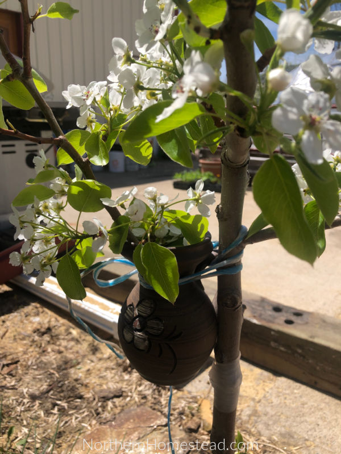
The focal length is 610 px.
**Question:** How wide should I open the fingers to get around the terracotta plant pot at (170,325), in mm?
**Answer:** around 95 mm

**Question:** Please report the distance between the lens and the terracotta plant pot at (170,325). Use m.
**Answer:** around 0.591 m

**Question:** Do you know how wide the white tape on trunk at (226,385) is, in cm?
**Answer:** around 2.9 cm

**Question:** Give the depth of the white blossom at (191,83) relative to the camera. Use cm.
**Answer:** around 38.8 cm

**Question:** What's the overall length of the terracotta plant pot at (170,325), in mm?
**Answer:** around 153 mm

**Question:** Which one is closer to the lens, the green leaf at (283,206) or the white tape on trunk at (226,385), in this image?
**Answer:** the green leaf

